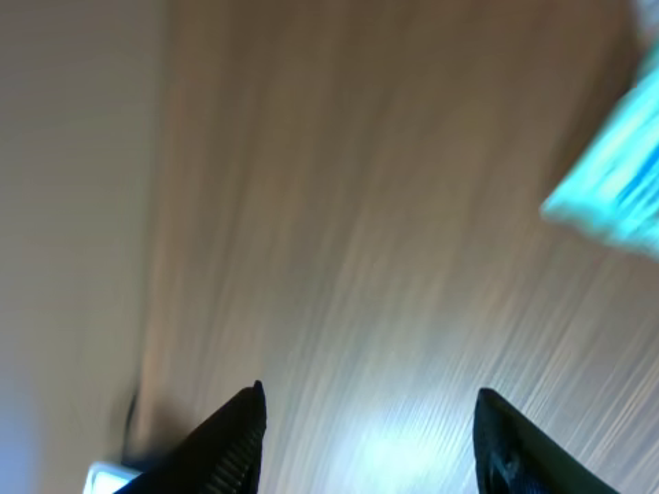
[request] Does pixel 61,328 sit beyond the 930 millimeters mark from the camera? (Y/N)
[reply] N.
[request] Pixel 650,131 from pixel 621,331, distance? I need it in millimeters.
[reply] 122 millimeters.
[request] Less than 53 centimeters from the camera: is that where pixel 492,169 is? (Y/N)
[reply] Y.
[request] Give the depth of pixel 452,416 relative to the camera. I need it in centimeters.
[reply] 33.6 centimeters.
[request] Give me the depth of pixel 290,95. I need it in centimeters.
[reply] 37.4 centimeters.
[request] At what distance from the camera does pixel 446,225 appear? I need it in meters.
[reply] 0.313 meters.
